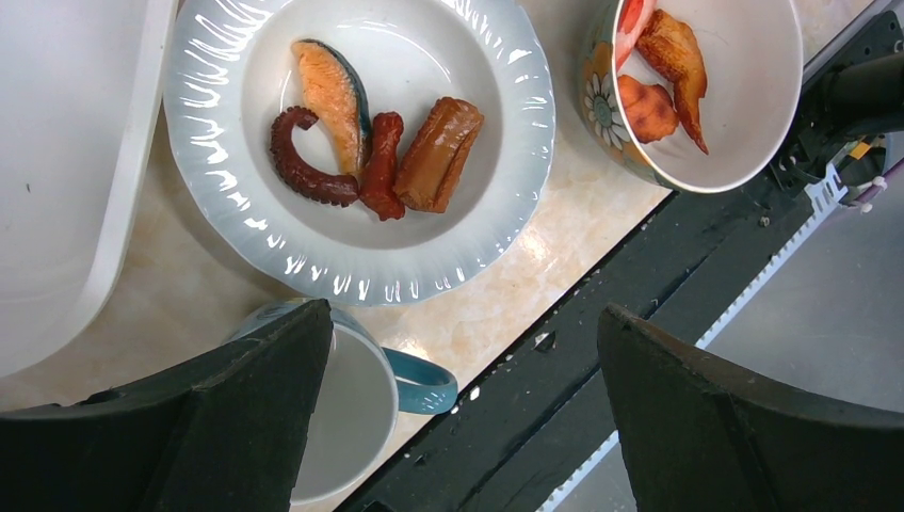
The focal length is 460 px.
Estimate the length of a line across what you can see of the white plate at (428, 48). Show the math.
True size ≈ 20.4 cm
Edge pixels: (174, 152), (551, 152)
Apparent size = 551 - 174 = 377 px
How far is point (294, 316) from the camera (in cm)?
12.7
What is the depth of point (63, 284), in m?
0.239
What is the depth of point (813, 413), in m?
0.065
